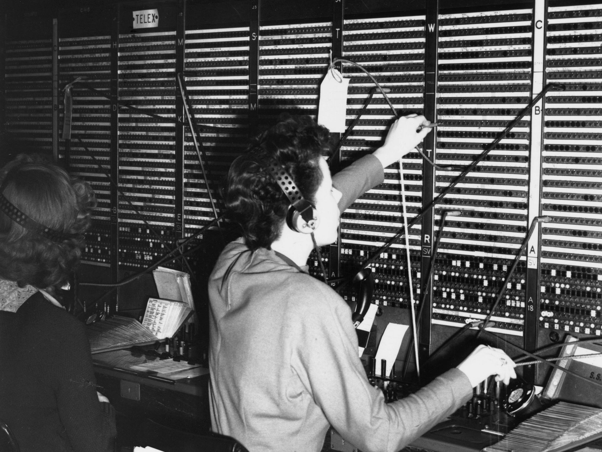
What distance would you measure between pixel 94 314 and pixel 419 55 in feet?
6.31

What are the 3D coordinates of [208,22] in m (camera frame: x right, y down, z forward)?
(-0.42, -0.92, 2.74)

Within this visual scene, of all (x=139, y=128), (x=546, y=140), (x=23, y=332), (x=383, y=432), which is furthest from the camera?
(x=139, y=128)

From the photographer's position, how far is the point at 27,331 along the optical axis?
1604 mm

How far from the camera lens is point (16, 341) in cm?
161

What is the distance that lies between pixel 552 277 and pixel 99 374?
1812 millimetres

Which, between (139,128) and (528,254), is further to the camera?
(139,128)

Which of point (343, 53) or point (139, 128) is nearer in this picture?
point (343, 53)

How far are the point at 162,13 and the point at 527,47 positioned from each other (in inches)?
66.6

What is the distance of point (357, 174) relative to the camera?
207cm

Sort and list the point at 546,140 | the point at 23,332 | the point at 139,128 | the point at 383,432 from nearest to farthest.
the point at 383,432
the point at 23,332
the point at 546,140
the point at 139,128

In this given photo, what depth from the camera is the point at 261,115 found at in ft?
8.68

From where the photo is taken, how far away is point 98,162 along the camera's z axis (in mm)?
3117

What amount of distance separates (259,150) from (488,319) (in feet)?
3.68

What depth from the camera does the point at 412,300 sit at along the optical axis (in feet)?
7.52

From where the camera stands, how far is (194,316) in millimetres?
2863

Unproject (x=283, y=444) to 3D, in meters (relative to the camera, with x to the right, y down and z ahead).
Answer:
(-0.04, 0.52, 1.43)

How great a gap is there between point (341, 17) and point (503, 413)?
159 cm

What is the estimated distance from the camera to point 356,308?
223 centimetres

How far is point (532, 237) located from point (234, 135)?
1.35 m

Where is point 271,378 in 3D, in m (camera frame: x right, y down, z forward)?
(-0.07, 0.35, 1.39)

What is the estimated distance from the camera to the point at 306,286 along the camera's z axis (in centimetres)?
138

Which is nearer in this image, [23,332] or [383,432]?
[383,432]
